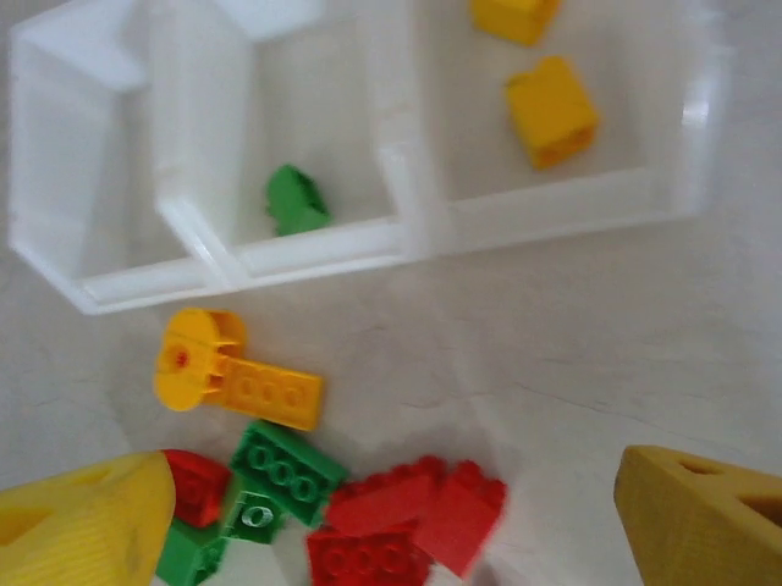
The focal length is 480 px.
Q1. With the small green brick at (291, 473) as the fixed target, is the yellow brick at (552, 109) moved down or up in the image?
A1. Down

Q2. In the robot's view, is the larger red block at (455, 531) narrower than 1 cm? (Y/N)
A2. N

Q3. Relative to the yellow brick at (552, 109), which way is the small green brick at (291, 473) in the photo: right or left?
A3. Left

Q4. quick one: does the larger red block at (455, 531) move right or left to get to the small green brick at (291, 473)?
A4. Left

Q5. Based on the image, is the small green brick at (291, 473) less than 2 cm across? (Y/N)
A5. N

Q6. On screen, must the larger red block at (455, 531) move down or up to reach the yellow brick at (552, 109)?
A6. Up

